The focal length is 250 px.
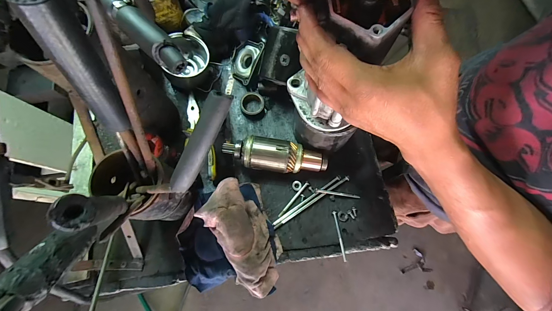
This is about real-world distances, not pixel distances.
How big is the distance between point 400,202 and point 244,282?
35.4cm

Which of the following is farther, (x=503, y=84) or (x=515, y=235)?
(x=503, y=84)

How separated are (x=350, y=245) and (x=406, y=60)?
316 millimetres

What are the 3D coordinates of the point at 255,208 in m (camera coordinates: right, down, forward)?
(-0.036, 0.092, 0.431)

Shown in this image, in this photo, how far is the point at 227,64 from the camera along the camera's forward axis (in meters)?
0.517

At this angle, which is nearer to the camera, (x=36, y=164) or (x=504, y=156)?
(x=504, y=156)

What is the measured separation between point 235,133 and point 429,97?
35.3 cm

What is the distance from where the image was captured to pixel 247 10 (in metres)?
0.455

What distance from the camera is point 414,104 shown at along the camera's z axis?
198mm

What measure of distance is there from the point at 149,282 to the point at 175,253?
5.9cm

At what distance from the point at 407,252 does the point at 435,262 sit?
128 mm

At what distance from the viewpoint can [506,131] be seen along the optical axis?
0.261m

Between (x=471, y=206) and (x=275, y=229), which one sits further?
(x=275, y=229)

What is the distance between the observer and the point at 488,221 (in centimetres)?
23.8

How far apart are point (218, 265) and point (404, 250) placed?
1.110 meters

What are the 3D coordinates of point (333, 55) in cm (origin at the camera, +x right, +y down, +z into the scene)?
(4.6, -7.9, 19.6)

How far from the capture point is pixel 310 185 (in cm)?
45.2

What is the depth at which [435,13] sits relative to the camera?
191 millimetres

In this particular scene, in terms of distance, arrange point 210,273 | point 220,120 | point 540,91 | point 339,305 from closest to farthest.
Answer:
point 220,120 → point 540,91 → point 210,273 → point 339,305

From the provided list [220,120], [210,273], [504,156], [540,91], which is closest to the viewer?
[220,120]

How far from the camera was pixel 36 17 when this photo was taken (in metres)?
0.147

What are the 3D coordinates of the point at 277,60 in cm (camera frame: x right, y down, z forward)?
(0.2, -16.4, 42.6)

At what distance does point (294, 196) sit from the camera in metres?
0.444
